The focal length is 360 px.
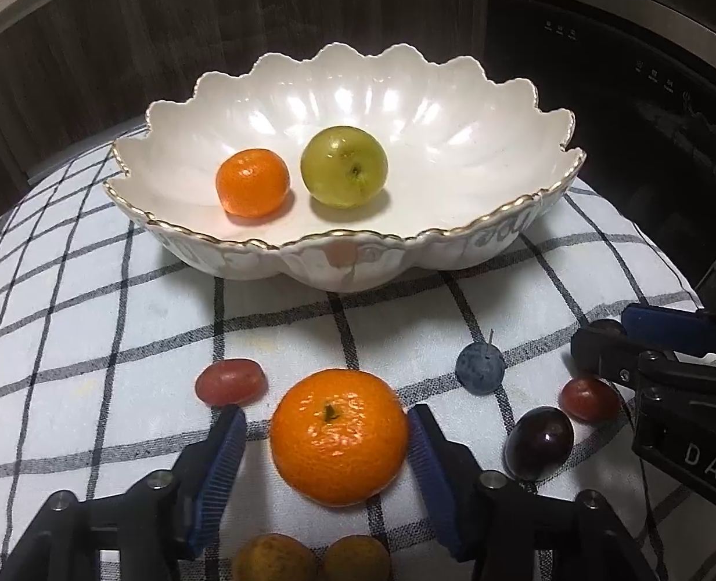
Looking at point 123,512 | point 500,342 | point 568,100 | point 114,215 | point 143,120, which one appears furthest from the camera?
point 143,120

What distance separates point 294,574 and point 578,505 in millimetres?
81

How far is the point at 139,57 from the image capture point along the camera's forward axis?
43.6 centimetres

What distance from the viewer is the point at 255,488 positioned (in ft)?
0.372

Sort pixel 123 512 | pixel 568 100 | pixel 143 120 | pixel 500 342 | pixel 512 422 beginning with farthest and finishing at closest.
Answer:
pixel 143 120, pixel 568 100, pixel 500 342, pixel 512 422, pixel 123 512

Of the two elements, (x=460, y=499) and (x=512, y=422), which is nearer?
(x=460, y=499)

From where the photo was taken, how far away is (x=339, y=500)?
0.096 metres

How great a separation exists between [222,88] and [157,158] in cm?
10.4

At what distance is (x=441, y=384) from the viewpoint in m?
0.142

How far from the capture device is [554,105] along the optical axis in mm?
506

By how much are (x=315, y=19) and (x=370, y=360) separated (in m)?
0.641

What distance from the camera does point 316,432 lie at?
0.316 ft

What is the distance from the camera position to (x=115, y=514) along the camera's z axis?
0.182ft

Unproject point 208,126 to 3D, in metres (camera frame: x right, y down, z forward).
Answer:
(-0.115, -0.134, 0.245)

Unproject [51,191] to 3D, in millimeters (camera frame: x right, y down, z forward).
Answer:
(-326, -119, 269)

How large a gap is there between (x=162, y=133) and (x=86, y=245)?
0.100 metres

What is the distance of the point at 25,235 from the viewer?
221 millimetres

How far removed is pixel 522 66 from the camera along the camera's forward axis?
1.737ft

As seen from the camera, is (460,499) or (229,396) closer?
(460,499)

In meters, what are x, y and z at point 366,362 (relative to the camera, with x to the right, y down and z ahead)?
(0.004, 0.030, 0.150)

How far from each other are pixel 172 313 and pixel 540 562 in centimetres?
20.5

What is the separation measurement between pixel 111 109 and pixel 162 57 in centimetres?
13.8

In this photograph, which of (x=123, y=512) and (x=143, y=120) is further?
(x=143, y=120)
